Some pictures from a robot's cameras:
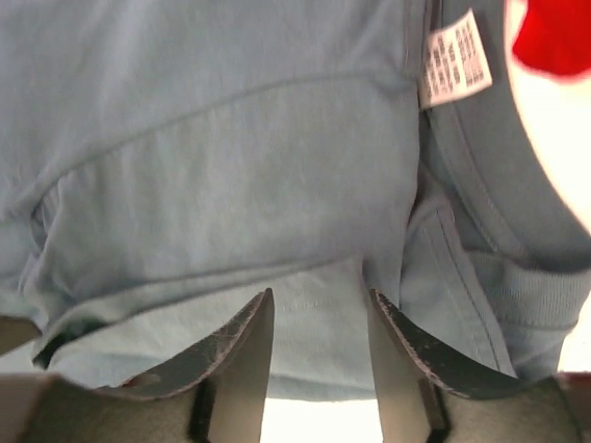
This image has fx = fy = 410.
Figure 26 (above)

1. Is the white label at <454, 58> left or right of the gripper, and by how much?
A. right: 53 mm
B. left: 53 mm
A
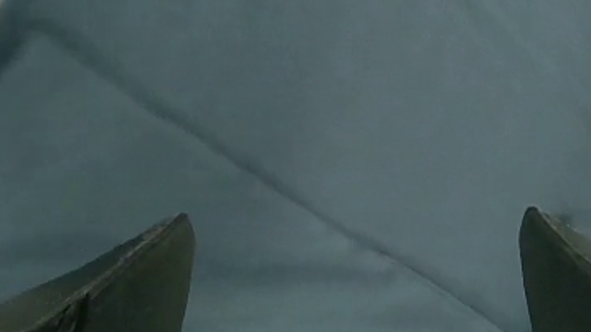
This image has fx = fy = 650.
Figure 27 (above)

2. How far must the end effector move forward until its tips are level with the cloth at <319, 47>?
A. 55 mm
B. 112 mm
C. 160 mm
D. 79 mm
C
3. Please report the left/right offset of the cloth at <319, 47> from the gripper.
Left: 18 mm.
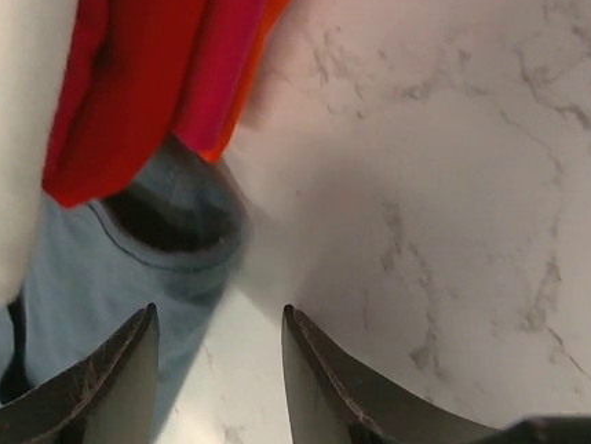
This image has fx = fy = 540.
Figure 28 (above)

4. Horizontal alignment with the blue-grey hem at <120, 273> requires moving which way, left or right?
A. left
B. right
A
